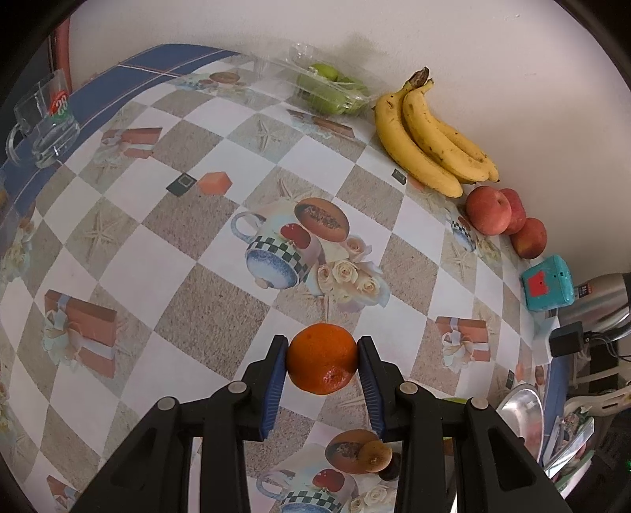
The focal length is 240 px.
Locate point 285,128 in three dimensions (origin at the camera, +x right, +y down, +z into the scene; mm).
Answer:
(-40, -172, 239)

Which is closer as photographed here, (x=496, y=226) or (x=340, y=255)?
(x=340, y=255)

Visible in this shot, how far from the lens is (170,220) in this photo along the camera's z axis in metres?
0.170

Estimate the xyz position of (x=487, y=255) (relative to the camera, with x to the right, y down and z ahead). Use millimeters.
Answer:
(241, -33, 289)

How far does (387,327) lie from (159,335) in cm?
18.1

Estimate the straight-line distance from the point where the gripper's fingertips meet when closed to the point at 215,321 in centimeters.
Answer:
7.8

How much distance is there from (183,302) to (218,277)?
3.2 centimetres

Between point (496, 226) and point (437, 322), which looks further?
point (496, 226)

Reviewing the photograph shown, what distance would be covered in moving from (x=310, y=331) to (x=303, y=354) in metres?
0.013

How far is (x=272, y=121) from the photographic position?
0.237m

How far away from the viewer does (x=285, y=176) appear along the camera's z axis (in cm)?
21.8

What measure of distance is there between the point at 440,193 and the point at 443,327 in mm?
194

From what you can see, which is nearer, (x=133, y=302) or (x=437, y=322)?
(x=133, y=302)

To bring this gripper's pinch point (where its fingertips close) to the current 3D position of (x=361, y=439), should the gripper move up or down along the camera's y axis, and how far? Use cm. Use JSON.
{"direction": "down", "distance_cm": 9.2}

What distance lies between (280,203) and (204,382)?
0.158 metres

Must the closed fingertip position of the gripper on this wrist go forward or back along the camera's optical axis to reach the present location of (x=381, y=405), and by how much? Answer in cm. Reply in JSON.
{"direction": "back", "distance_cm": 5.6}

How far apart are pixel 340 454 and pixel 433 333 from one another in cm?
14.0

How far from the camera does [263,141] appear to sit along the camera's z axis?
8.81 inches

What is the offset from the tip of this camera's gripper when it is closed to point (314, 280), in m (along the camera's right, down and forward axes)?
(-0.004, -0.033, 0.063)

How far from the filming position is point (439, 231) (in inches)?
10.32

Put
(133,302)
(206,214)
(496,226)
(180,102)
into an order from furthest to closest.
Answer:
(496,226), (180,102), (206,214), (133,302)

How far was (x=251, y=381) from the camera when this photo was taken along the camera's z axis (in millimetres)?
85

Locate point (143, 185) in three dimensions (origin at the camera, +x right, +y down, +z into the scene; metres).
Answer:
(-0.164, -0.086, 0.169)

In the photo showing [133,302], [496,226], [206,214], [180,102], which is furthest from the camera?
[496,226]

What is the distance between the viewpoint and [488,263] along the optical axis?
284 millimetres

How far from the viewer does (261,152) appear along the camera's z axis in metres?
0.218

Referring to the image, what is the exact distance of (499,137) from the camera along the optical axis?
276 mm
